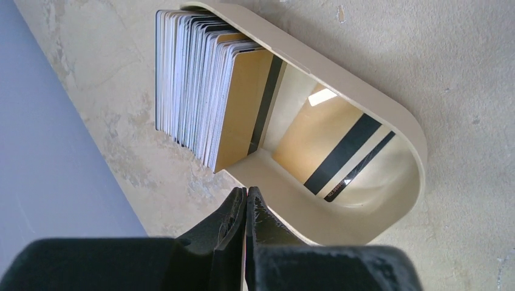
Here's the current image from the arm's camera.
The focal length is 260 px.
the cream oval tray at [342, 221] offset from the jaw tips along pointing direction: 1 cm.
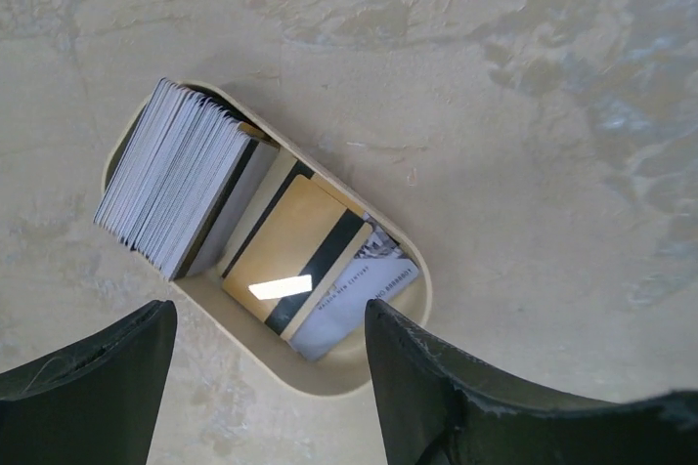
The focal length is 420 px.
the cream oval tray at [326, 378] offset from the jaw tips along pointing direction: 2 cm.
